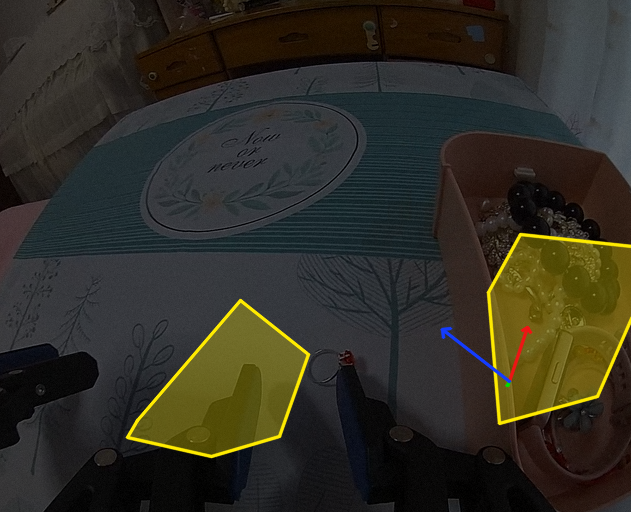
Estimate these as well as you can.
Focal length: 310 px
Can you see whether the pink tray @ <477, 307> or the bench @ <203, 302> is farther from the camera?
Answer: The bench.
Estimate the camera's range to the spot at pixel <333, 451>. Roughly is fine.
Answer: Approximately 4 inches.
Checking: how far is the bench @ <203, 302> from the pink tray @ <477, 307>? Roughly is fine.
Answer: Approximately 5 inches.
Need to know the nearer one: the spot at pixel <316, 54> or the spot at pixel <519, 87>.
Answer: The spot at pixel <519, 87>.
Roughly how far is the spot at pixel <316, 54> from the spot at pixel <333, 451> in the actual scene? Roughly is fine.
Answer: Approximately 38 inches.
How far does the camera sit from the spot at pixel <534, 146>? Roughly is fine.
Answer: Approximately 6 inches.
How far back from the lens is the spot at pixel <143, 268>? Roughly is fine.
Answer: Approximately 8 inches.
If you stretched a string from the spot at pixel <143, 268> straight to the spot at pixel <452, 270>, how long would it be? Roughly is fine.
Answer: Approximately 8 inches.
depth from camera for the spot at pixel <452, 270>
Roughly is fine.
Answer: Approximately 5 inches.
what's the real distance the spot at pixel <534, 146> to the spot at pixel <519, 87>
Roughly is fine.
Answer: Approximately 11 inches.
